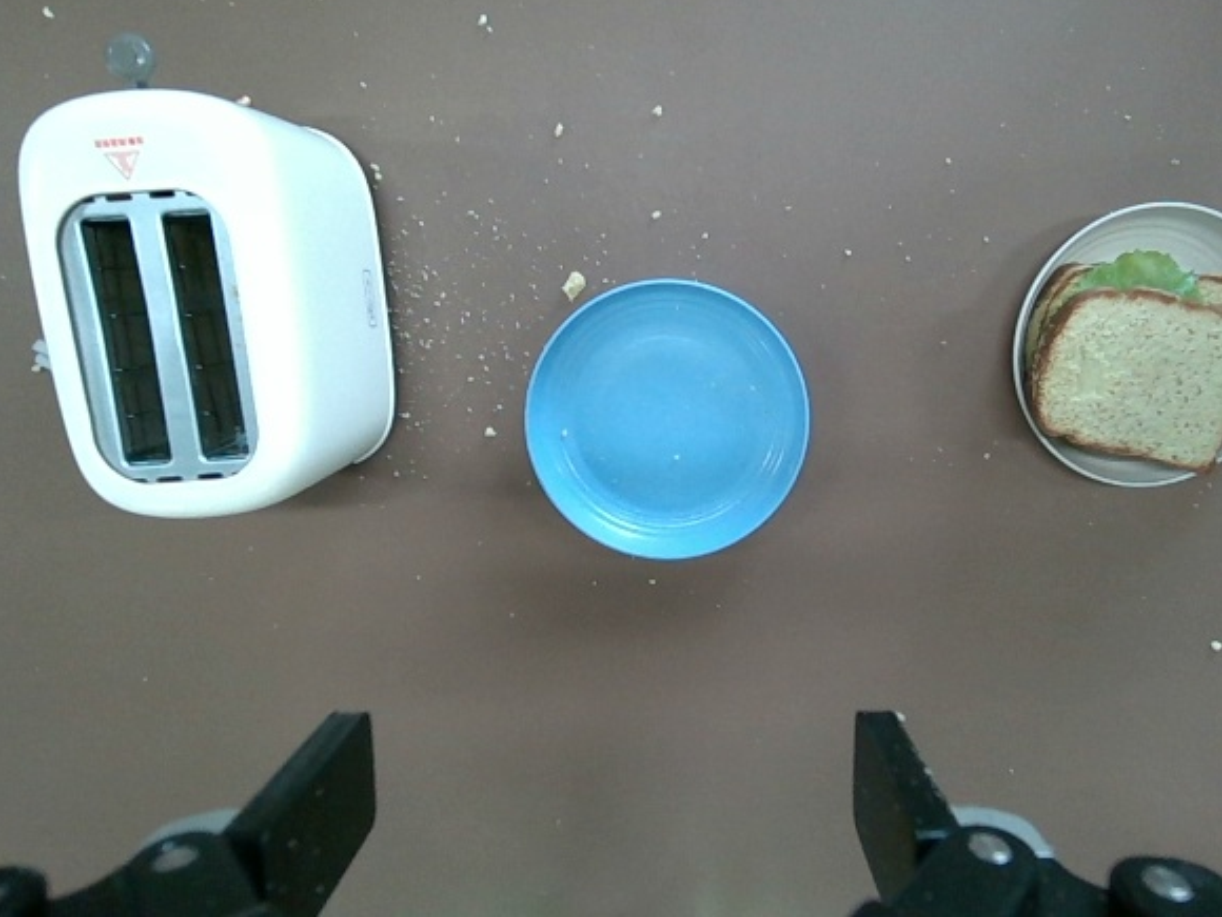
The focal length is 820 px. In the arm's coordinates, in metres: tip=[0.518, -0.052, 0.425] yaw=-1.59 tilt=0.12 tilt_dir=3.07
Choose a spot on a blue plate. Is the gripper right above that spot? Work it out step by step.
Blue plate: pixel (668, 412)
Spot straight below the gripper: (657, 386)
Gap right in the picture: about 0.008 m
Gap up in the picture: about -0.019 m
Picture right, in the arm's axes = (cos(yaw), sin(yaw)) = (cos(-1.59), sin(-1.59)) = (-0.019, -1.000)
Picture up, in the arm's axes = (-sin(yaw), cos(yaw)) = (1.000, -0.019)
Move = gap right * picture right + gap up * picture up = 0.008 * (-0.019, -1.000) + (-0.019) * (1.000, -0.019) = (-0.019, -0.008) m
New position = tip + move = (0.518, -0.052) + (-0.019, -0.008) = (0.499, -0.060) m
Length of the move = sqrt((-0.019)^2 + (-0.008)^2) = 0.021 m
Lined up (within 0.02 m)? 0.021 >= 0.02, so no
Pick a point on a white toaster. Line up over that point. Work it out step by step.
White toaster: pixel (201, 230)
Spot straight below the gripper: (657, 386)
Gap right in the picture: about -0.239 m
Gap up in the picture: about 0.110 m
Picture right, in the arm's axes = (cos(yaw), sin(yaw)) = (cos(-1.59), sin(-1.59)) = (-0.019, -1.000)
Picture up, in the arm's axes = (-sin(yaw), cos(yaw)) = (1.000, -0.019)
Move = gap right * picture right + gap up * picture up = -0.239 * (-0.019, -1.000) + 0.110 * (1.000, -0.019) = (0.115, 0.237) m
New position = tip + move = (0.518, -0.052) + (0.115, 0.237) = (0.633, 0.185) m
Length of the move = sqrt(0.115^2 + 0.237^2) = 0.263 m
Lined up before the move (within 0.02 m)? 0.263 >= 0.02, so no
